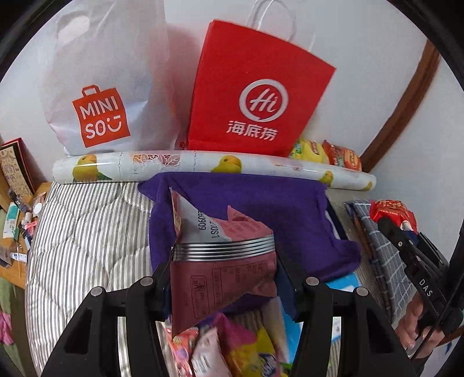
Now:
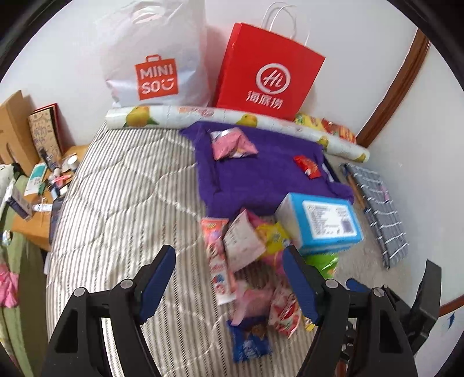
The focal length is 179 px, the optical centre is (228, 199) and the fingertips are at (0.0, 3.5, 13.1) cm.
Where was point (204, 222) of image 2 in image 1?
[169, 332]
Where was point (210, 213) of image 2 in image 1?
[174, 324]
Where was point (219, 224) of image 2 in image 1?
[186, 339]
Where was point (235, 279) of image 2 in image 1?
out of view
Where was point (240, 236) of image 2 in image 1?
[210, 366]
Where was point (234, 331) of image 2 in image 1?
out of view
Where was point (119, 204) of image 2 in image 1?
[74, 299]
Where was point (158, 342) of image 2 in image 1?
out of view
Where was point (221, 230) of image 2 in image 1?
[188, 349]
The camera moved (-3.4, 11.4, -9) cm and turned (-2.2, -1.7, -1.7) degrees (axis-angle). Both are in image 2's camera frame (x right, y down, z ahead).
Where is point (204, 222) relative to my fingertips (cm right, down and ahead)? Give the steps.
In image 1: (169, 332)
Lens distortion: too large to triangulate
Depth by eye ≈ 25.6 cm
Right of the camera = (x − centre x) × depth ÷ focal length = (204 − 228) × 25.6 ÷ 179 = -3.4 cm
Down from the camera = (y − centre y) × depth ÷ focal length = (222 − 199) × 25.6 ÷ 179 = 3.3 cm
From the fingertips = (right, down, depth) − fingertips = (-3.4, 3.3, 25.6) − (0.0, 3.5, 13.1) = (-3.4, -0.2, 12.5) cm
Between the fingers? no
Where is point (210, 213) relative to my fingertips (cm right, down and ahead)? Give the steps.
In image 1: (174, 324)
Lens distortion: too large to triangulate
Depth by eye ≈ 25.7 cm
Right of the camera = (x − centre x) × depth ÷ focal length = (210 − 228) × 25.7 ÷ 179 = -2.6 cm
Down from the camera = (y − centre y) × depth ÷ focal length = (213 − 199) × 25.7 ÷ 179 = 2.0 cm
From the fingertips = (right, down, depth) − fingertips = (-2.6, 2.0, 25.7) − (0.0, 3.5, 13.1) = (-2.6, -1.5, 12.6) cm
Between the fingers? no
